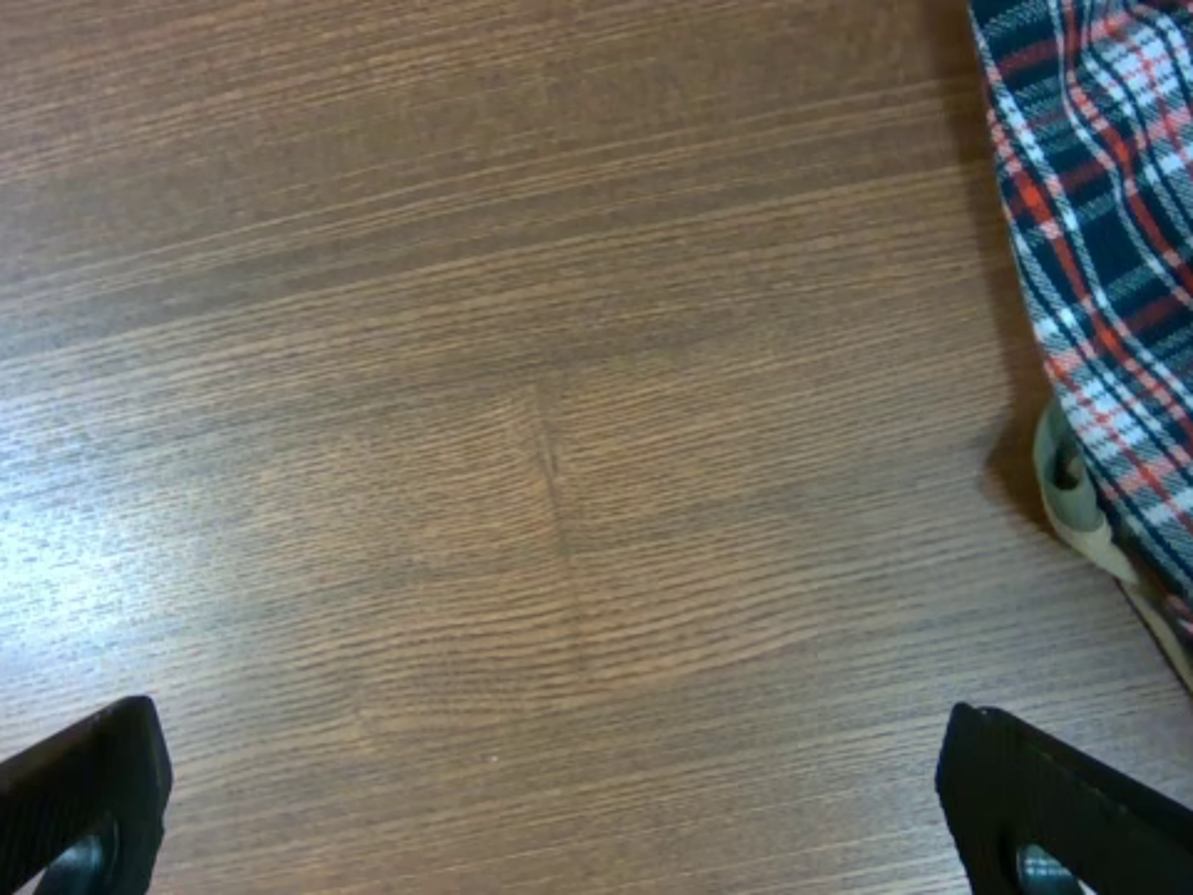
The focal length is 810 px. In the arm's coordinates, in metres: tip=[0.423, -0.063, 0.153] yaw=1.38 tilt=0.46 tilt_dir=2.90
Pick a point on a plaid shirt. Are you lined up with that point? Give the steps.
Plaid shirt: pixel (1179, 110)
Spot straight below the gripper: (561, 572)
Gap right in the image ≈ 0.188 m
Gap up in the image ≈ 0.144 m
Image right, in the arm's axes = (cos(yaw), sin(yaw)) = (cos(1.38), sin(1.38)) = (0.190, 0.982)
Image up, in the arm's axes = (-sin(yaw), cos(yaw)) = (-0.982, 0.190)
Move = gap right × image right + gap up × image up = 0.188 × (0.190, 0.982) + 0.144 × (-0.982, 0.190) = (-0.106, 0.212) m
New position = tip + move = (0.423, -0.063) + (-0.106, 0.212) = (0.317, 0.149) m
Distance to move = √((-0.106)² + 0.212²) = 0.237 m
Lined up (within 0.02 m)? 0.237 ≥ 0.02, so no
